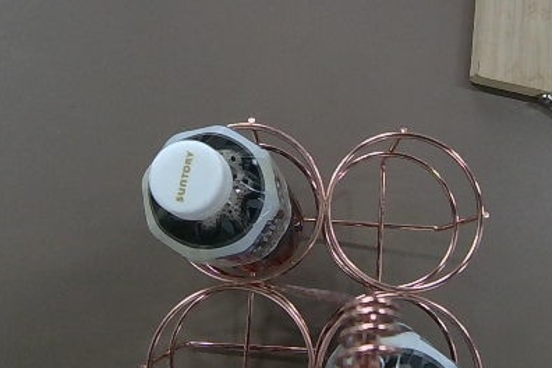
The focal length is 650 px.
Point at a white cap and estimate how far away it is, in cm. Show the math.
Pixel: (191, 177)
Endpoints: (149, 180), (232, 180)
Apparent span = 232 − 149 = 83 px
True span ≈ 3.6 cm
Distance = focal length × true span / apparent span = 650 × 3.6 / 83 = 28.2 cm
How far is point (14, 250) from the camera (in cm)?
44.3
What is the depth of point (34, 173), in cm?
46.1
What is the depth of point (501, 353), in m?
0.48
